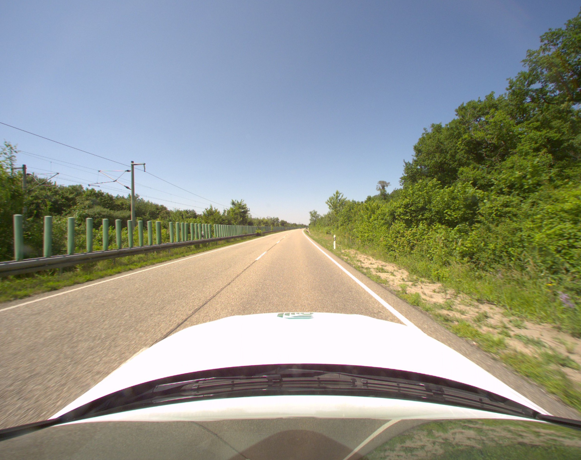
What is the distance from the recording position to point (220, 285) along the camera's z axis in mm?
5837

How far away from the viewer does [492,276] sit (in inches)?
213

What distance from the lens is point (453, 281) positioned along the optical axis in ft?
20.7

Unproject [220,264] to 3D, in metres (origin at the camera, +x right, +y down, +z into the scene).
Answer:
(-2.87, 1.42, 9.23)

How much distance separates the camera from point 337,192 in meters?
31.5

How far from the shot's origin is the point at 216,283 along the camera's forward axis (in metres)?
6.19

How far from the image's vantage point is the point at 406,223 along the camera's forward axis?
39.5 feet

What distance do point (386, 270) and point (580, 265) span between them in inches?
186

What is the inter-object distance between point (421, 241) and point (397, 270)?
2.21 metres

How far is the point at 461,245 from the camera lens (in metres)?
6.96

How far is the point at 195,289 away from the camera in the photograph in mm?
5571

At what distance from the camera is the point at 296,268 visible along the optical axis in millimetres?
8467

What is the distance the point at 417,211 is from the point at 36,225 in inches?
643

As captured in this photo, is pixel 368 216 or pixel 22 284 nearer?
pixel 22 284

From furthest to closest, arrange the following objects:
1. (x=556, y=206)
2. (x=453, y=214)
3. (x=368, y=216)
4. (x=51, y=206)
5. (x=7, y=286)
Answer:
1. (x=368, y=216)
2. (x=51, y=206)
3. (x=453, y=214)
4. (x=7, y=286)
5. (x=556, y=206)

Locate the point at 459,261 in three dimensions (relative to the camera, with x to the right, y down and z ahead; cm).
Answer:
(524, 96, 688)

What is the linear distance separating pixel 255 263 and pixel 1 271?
6868 millimetres

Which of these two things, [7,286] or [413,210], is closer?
[7,286]

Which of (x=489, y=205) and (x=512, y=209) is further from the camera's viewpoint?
(x=489, y=205)

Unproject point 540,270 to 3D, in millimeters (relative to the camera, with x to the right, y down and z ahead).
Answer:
(5233, 844, 4648)

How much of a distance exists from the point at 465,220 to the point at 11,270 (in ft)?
44.2

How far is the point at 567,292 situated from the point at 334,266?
19.4 ft

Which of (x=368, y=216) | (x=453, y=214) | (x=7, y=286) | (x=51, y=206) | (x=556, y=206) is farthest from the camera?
(x=368, y=216)
